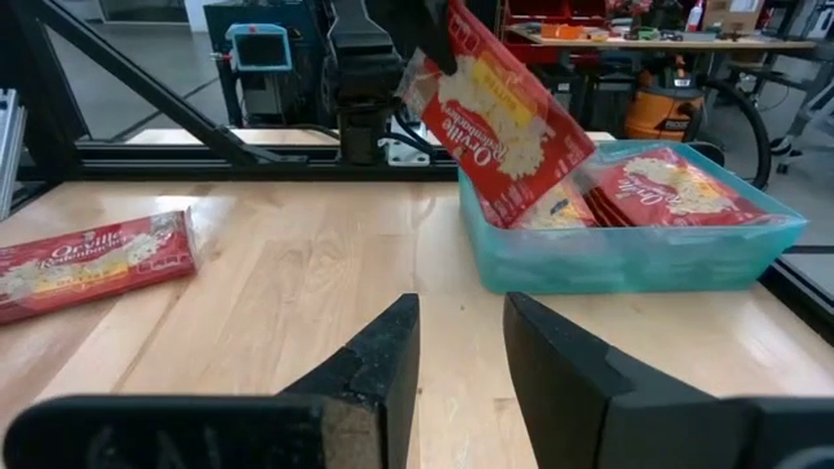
Figure out whether the teal basket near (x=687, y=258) lies left or right of the hand.
Options: right | left
-> right
Figure out whether the red popcorn packet near (x=71, y=269) lies left or right of the hand.
Options: left | right
-> left
